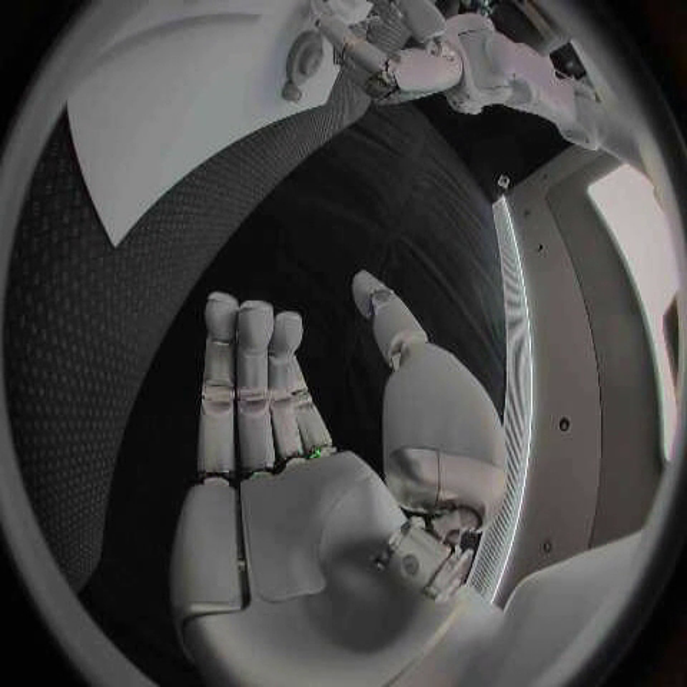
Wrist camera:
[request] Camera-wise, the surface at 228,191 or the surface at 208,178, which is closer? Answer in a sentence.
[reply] Pretty sure it's the surface at 208,178.
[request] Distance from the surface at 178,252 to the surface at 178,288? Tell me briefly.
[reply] Estimated: 5.0 cm.
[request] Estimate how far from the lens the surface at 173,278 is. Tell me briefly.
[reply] Approximately 18.3 cm.
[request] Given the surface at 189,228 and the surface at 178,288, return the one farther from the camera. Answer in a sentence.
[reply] My answer is the surface at 178,288.
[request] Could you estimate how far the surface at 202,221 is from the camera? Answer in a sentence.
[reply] I'd say 18.4 cm.
